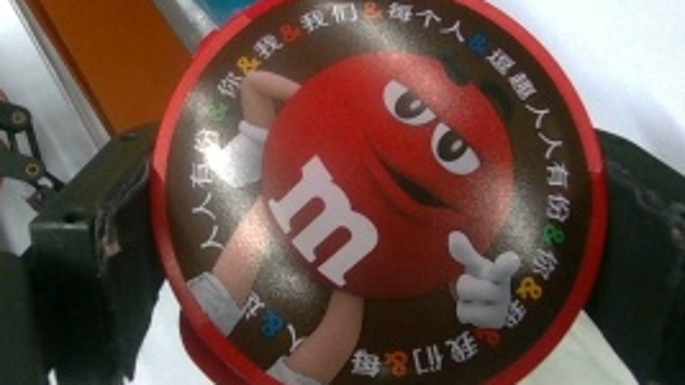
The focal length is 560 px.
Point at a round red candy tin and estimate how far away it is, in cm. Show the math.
Pixel: (380, 188)
Opposite edges: (152, 197), (604, 197)
Apparent span = 604 - 152 = 452 px
Physical span ≈ 6.5 cm
Depth = focal length × physical span / apparent span = 560 × 6.5 / 452 = 8.1 cm
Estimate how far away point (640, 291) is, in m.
0.072
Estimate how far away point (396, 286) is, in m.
0.078
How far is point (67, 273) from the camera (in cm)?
6.6
